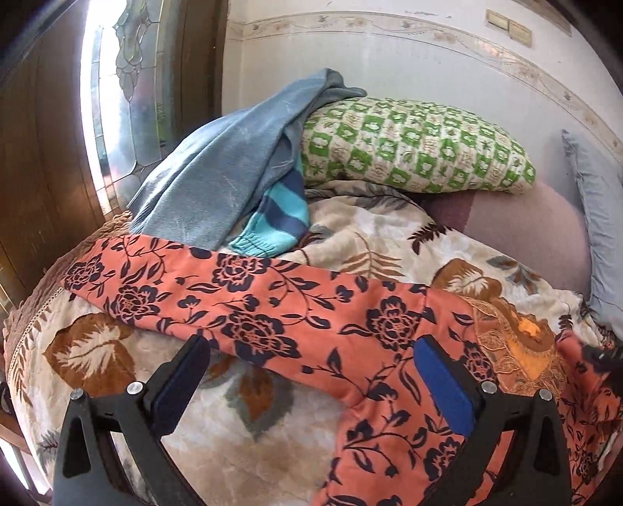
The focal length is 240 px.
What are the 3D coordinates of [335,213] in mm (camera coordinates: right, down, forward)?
(41, -91, 390)

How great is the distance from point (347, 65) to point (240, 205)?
67.7 cm

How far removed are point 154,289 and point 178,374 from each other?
21.0cm

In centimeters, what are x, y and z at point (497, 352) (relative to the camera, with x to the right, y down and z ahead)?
(23.8, 10.8, 22.2)

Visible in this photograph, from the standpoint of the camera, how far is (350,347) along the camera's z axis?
21.3 cm

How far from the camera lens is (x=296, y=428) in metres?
0.163

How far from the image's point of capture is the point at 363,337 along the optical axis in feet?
0.732

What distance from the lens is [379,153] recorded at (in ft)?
1.223

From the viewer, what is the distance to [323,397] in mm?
190

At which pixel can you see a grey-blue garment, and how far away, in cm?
(218, 171), 34.6 cm

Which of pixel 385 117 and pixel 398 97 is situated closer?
pixel 385 117

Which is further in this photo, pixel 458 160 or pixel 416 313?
pixel 458 160

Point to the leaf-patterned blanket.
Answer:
(97, 350)

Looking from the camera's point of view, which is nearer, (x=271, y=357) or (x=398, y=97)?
(x=271, y=357)

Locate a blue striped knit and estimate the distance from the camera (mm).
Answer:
[280, 210], 376 mm

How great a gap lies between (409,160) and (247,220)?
292 mm

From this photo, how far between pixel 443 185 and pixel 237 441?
0.483 metres

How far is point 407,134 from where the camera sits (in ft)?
1.188

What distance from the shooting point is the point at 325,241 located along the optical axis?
34.5 cm

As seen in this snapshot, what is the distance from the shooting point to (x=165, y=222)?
31.0cm

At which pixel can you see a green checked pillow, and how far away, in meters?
(413, 144), 0.355 meters
